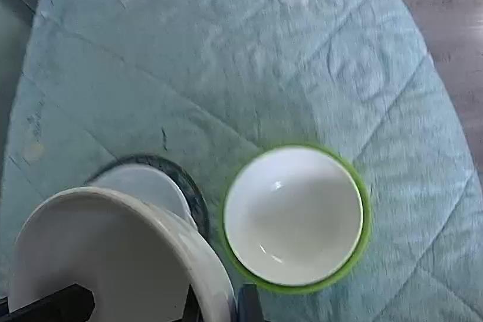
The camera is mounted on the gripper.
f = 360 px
### Tell me how wide the white bowl at (293, 213) is. Tell me briefly.
I'd say 11.1 cm.

### Which one's further back, the white bowl at (293, 213) or the green bowl at (342, 272)? Tell me briefly.
That would be the white bowl.

### How far off is the light blue quilted cloth from whoever took this picture? Tell me briefly.
About 42.7 cm.

